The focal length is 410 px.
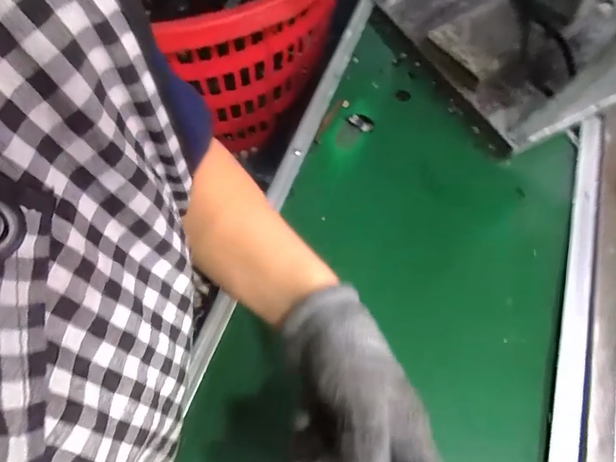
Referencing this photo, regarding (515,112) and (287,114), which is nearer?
(515,112)

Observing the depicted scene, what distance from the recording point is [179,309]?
213 mm

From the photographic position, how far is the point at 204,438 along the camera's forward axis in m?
0.303

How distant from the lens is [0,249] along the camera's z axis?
133mm

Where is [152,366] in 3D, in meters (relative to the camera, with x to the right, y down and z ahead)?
(-0.072, 0.062, 0.190)

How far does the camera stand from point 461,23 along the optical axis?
0.428 metres

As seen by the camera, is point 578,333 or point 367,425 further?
point 578,333

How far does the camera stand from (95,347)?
163 mm

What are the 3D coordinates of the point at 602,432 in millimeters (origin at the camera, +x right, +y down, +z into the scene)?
(200, 136, 279)

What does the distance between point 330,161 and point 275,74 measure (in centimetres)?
17.3

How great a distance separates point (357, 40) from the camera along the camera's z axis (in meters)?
0.485

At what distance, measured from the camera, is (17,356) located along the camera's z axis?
13.2 centimetres

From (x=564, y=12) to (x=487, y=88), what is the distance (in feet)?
0.342

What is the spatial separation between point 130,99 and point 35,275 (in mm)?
77

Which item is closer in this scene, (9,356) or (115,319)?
(9,356)

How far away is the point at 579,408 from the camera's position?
0.943 feet

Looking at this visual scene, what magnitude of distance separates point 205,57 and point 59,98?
1.124ft

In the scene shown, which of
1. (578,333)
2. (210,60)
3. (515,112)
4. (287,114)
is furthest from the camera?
(287,114)

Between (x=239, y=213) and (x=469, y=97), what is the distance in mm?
271

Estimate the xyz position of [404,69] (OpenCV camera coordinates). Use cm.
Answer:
(10.8, -18.1, 46.2)

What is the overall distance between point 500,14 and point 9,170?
0.460 meters

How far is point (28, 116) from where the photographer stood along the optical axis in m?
0.144

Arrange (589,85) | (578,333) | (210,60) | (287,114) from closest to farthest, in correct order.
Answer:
(578,333), (589,85), (210,60), (287,114)
